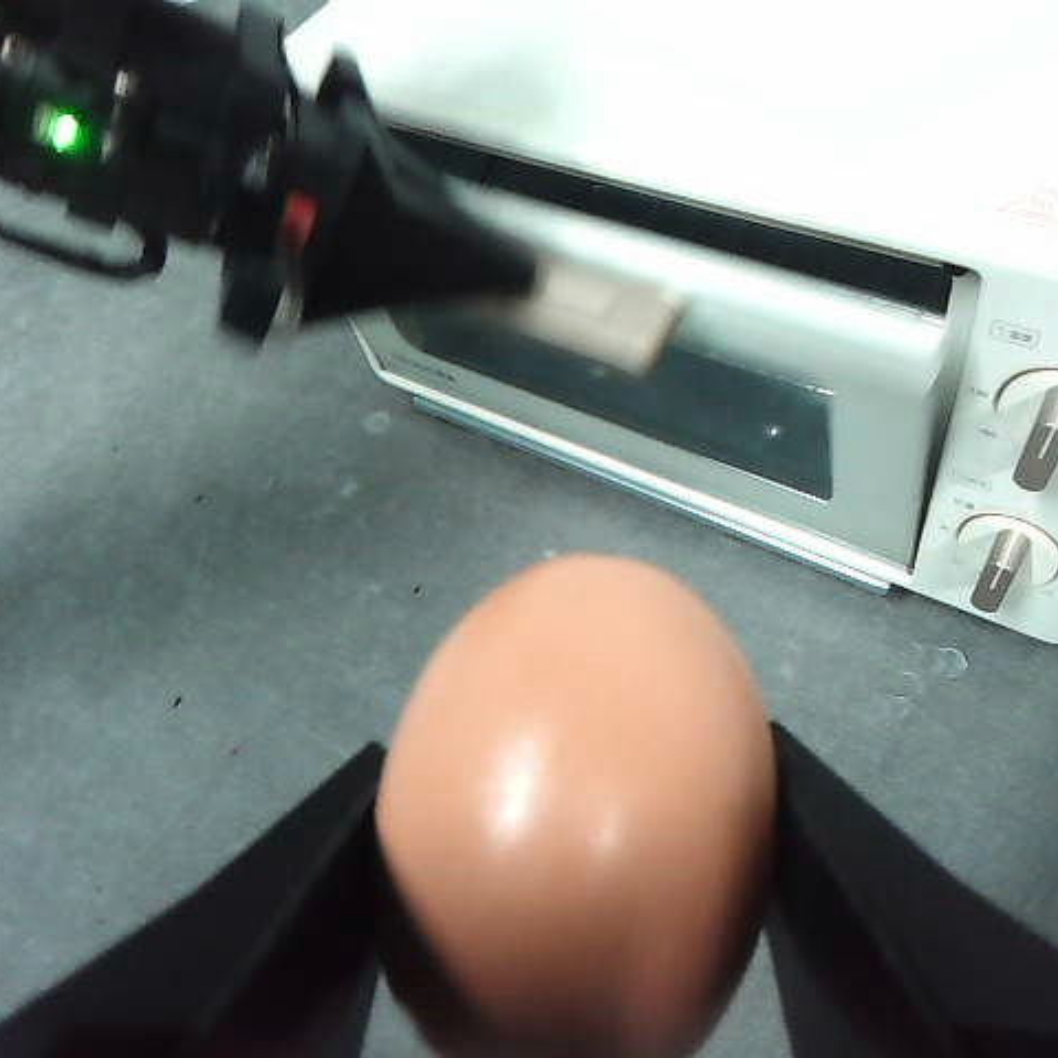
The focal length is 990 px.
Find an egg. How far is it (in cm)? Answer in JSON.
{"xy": [578, 799], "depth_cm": 8.7}
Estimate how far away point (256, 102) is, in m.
0.276
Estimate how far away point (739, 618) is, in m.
0.454
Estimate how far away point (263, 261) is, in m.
0.298
